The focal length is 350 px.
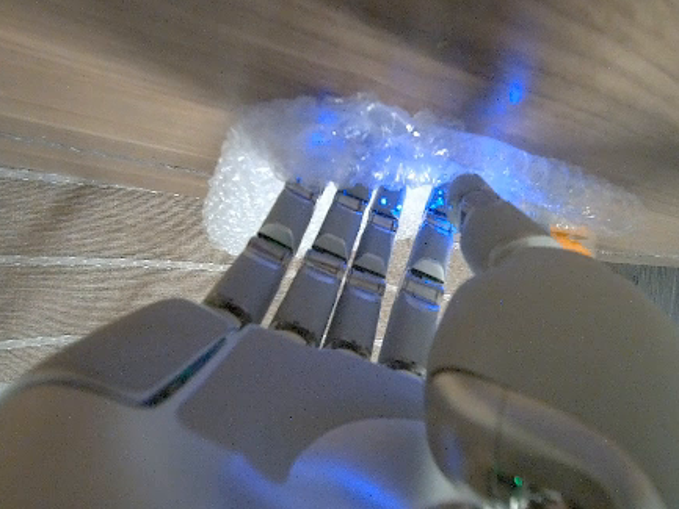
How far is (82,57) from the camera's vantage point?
0.127 meters

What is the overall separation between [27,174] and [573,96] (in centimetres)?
64.9

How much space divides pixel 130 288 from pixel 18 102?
424 millimetres

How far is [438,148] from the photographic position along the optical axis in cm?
12.0

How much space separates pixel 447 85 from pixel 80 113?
0.190 m

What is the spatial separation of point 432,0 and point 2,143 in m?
0.406

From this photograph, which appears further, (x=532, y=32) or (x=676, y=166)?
(x=676, y=166)

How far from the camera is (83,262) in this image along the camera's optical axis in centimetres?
55.0

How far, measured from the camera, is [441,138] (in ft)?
0.391

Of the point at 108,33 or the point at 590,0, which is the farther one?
the point at 108,33

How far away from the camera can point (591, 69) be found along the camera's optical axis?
0.263 ft

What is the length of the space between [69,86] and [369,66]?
0.135 m

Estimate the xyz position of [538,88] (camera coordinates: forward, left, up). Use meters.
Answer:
(0.092, -0.055, 0.042)

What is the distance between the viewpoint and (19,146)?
0.337 metres

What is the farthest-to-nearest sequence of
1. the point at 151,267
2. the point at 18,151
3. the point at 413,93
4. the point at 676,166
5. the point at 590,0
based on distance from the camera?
the point at 151,267
the point at 18,151
the point at 676,166
the point at 413,93
the point at 590,0

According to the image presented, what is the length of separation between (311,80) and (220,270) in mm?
539

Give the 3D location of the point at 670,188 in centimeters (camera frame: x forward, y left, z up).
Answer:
(15.3, -15.9, 2.9)

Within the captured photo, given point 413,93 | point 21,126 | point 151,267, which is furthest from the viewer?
point 151,267

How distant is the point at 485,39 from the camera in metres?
0.078

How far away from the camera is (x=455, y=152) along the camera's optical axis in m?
0.122

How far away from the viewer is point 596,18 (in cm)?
6.5

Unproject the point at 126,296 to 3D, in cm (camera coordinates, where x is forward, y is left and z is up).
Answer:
(57.1, 32.4, -6.2)

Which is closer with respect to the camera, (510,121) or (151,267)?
(510,121)
